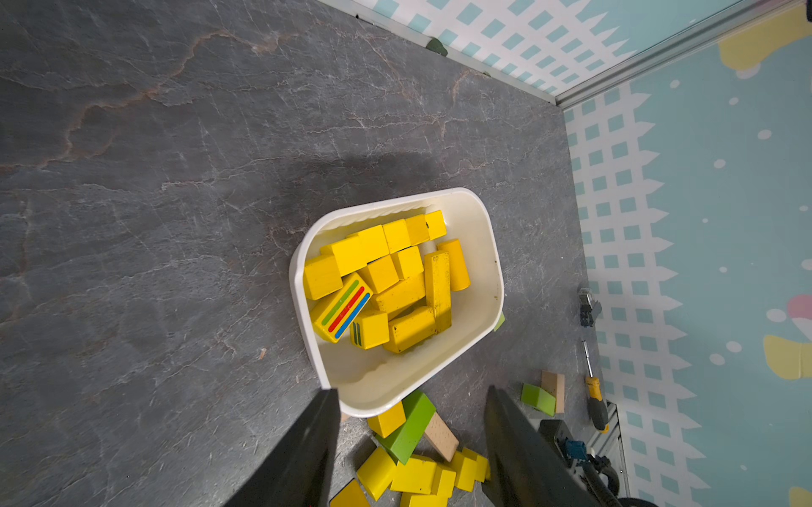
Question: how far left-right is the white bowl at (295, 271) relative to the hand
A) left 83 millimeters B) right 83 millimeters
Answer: A) left 83 millimeters

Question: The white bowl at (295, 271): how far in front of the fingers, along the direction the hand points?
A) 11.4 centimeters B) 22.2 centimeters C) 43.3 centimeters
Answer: A) 11.4 centimeters

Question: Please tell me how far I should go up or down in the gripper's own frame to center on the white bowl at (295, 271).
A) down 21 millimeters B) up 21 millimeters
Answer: A) down 21 millimeters

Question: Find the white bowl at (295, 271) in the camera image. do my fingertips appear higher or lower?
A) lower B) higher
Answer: A) lower

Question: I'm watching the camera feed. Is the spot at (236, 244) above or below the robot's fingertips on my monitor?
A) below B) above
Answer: B) above

